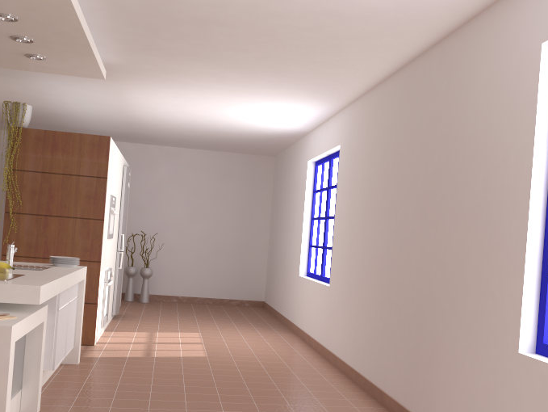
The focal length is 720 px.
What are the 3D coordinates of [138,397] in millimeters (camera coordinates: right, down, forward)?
(-925, 1303, 4865)

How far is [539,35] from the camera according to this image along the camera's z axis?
3332 millimetres

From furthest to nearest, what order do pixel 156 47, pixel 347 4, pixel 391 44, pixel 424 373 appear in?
1. pixel 156 47
2. pixel 391 44
3. pixel 424 373
4. pixel 347 4

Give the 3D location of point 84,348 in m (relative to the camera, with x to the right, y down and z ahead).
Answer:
(-1.75, 1.32, 6.63)

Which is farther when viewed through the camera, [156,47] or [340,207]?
[340,207]

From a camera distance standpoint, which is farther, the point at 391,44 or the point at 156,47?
the point at 156,47

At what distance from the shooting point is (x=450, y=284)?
4095mm

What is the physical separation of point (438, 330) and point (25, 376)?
2.47m

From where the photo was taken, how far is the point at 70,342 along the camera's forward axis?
18.3ft

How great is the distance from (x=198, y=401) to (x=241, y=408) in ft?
1.08

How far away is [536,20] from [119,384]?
3.69m

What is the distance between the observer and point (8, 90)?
778 cm

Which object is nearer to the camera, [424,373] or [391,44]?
[424,373]

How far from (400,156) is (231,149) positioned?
20.7 feet

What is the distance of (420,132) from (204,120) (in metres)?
4.29

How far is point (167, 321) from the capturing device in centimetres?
909

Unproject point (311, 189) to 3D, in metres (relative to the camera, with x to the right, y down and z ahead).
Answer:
(0.47, -0.20, 8.93)

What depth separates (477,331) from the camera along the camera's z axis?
145 inches

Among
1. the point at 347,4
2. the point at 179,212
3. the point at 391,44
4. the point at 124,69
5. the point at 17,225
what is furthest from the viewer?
the point at 179,212

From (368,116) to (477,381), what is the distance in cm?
312

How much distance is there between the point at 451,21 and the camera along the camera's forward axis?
166 inches

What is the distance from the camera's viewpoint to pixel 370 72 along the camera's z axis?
561cm

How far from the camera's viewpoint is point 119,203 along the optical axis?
8.65m
